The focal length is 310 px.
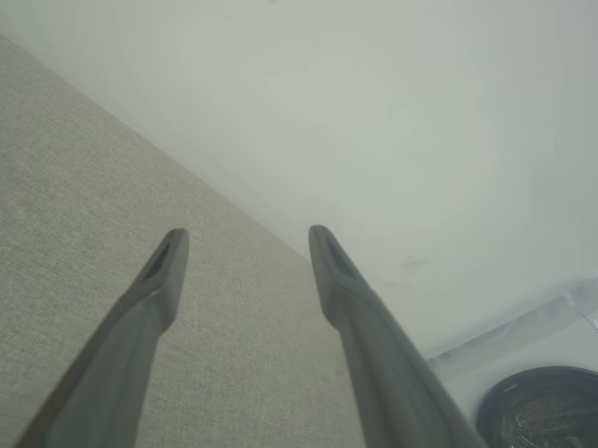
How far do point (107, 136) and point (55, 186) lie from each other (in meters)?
0.13

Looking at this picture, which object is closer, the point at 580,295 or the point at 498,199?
the point at 498,199

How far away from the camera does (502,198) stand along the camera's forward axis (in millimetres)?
818

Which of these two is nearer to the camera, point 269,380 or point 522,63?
point 269,380

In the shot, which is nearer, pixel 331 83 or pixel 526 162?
pixel 331 83

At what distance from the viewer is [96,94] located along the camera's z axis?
1.620 ft

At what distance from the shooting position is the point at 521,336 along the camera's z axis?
1122mm

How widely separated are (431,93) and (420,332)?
828 mm

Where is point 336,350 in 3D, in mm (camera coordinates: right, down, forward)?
(48, 167, 412)

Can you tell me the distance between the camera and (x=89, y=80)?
0.48 metres

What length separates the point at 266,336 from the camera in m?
0.32

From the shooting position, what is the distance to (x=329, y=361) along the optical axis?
1.260 feet

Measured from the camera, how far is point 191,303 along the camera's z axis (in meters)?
0.26

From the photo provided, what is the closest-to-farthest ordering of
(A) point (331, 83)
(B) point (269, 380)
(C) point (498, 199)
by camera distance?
(B) point (269, 380) → (A) point (331, 83) → (C) point (498, 199)

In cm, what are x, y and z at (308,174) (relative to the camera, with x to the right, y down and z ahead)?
(2.0, -11.0, 67.3)

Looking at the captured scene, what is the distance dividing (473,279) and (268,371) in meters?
0.90

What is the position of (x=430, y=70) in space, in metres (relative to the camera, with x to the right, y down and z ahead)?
(0.249, -0.293, 0.593)

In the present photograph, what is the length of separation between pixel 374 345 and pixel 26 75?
1.373 ft

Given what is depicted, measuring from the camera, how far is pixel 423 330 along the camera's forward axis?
3.667 feet

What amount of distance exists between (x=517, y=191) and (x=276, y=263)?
2.306ft

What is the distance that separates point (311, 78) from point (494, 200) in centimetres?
57.8

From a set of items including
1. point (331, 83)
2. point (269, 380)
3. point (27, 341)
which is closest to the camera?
point (27, 341)

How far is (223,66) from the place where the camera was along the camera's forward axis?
20.26 inches
